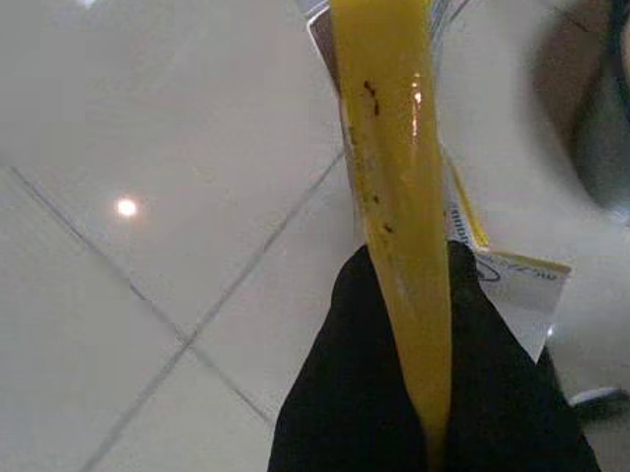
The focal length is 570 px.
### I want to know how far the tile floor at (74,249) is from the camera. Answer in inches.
27

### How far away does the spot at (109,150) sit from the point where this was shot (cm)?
69

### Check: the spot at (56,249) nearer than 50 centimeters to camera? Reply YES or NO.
NO

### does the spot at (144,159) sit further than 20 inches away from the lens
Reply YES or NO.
YES

